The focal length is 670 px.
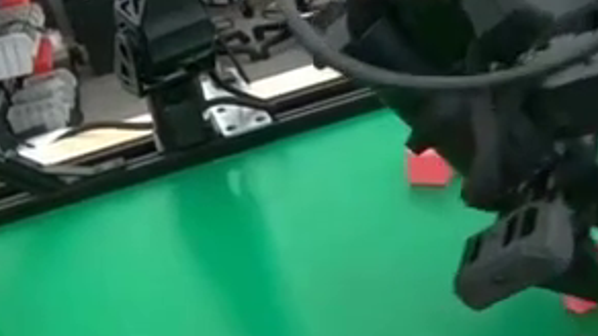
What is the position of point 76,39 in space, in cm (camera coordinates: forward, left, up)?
(341.4, 112.7, 63.9)

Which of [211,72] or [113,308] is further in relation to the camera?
[211,72]

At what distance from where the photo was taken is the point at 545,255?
282mm

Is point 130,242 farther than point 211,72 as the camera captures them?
No

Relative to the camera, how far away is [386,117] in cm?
64.2

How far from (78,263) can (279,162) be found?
0.196m

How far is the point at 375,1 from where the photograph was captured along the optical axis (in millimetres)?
307

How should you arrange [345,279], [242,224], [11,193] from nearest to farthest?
[345,279], [242,224], [11,193]

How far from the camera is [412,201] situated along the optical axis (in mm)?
506

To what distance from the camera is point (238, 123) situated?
647mm

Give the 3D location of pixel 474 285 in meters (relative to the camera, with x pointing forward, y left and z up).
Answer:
(0.301, -0.080, -0.054)

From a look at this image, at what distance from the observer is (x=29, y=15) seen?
8.483 ft

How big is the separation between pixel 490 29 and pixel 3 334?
14.92 inches

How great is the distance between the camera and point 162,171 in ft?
2.042

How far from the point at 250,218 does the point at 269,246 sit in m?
0.046

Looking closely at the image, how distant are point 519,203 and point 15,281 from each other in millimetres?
384

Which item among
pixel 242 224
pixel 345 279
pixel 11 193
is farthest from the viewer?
pixel 11 193

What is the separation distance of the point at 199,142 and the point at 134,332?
243mm

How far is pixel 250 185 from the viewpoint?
57.5 centimetres

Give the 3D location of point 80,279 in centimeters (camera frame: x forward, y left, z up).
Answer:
(49.4, 16.7, -8.5)

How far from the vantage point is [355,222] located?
1.634ft

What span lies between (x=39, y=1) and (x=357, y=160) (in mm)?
3218
